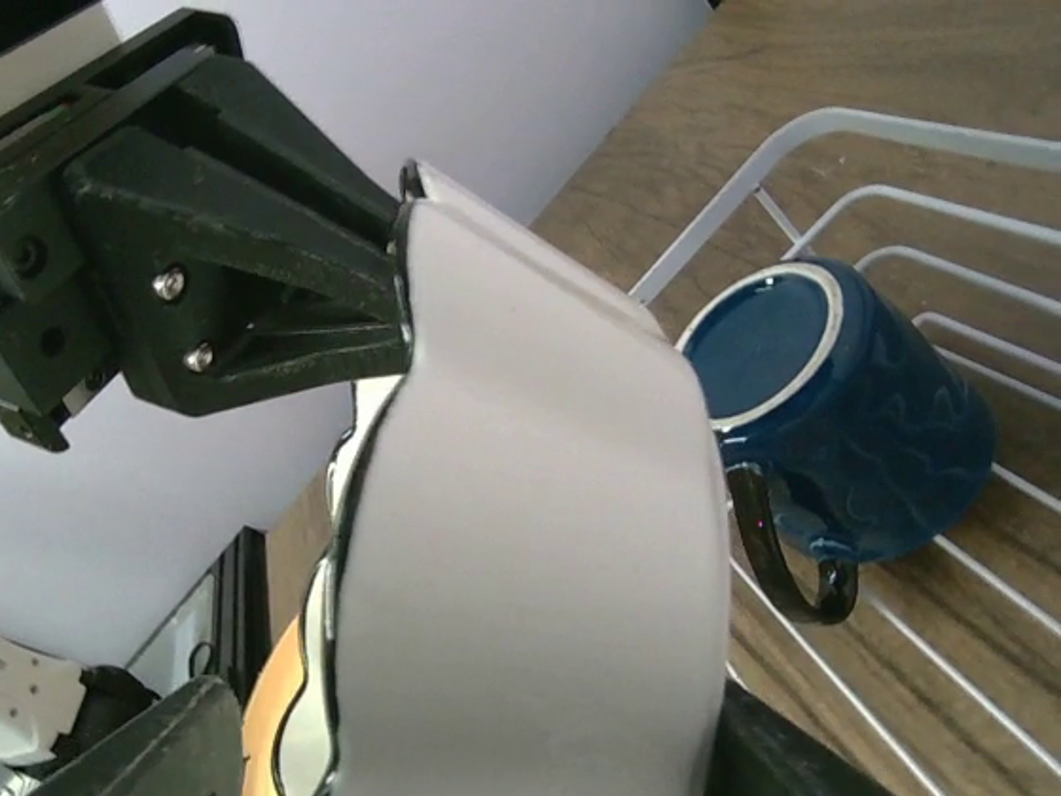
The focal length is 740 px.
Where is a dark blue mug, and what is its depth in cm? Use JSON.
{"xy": [857, 444], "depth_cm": 23.4}
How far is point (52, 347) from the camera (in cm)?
15.8
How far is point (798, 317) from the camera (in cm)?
24.7
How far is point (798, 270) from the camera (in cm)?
25.6
